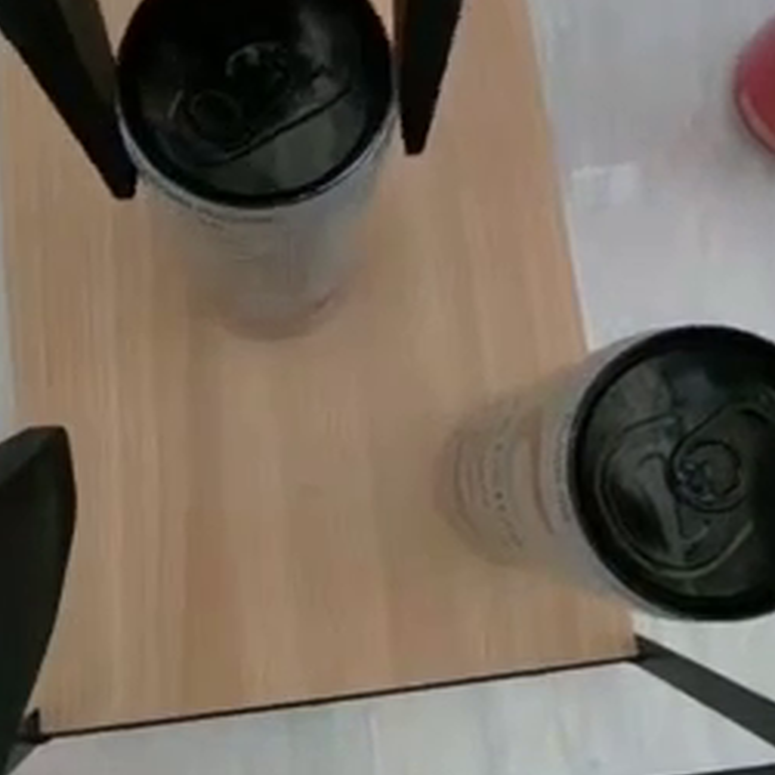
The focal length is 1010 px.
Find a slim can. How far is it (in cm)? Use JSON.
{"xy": [603, 495], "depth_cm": 18.6}
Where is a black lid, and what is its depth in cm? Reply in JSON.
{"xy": [665, 507], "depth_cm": 18.6}
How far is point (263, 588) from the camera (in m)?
0.331
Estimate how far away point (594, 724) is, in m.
0.370
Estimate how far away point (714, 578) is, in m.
0.183
